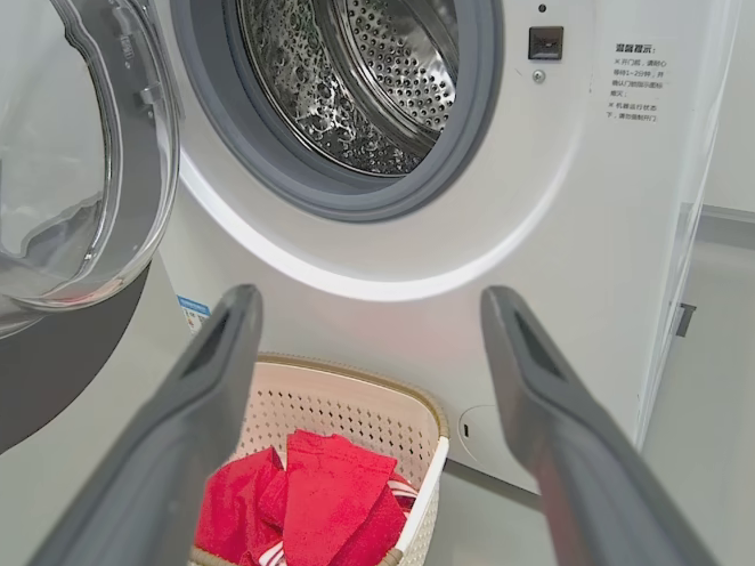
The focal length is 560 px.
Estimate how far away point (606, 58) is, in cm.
31.8
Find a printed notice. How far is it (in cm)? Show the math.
Pixel: (640, 73)
Opposite edges: (633, 121), (639, 39)
Size in the image = sqrt((639 - 633)**2 + (121 - 39)**2) = 82 px
True size ~ 4.4 cm
Distance from the camera = focal length * true size / size in the image = 560 * 4.4 / 82 = 30.0 cm
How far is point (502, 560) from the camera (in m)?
0.526
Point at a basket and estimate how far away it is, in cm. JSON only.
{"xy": [310, 396], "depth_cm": 59.2}
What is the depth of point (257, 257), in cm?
57.5
